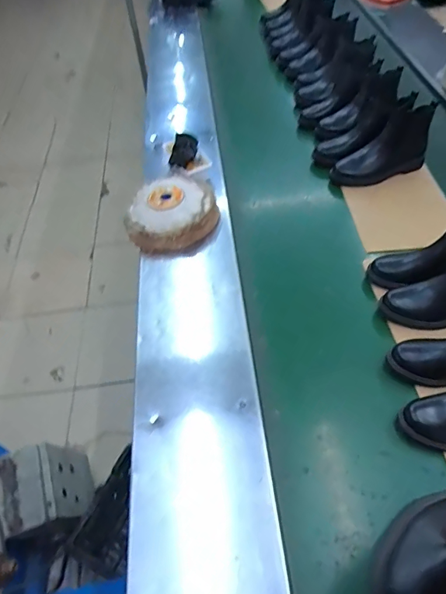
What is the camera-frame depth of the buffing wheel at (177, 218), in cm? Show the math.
Edge pixels: (125, 215), (219, 214)
Physical size across the line of sight ≈ 24.1 cm
Apparent size = sqrt((219 - 125)^2 + (215 - 214)^2) = 94 px
Focal length ≈ 420 px
Distance from the camera = focal length * physical size / apparent size = 420 * 24.1 / 94 = 107.7 cm
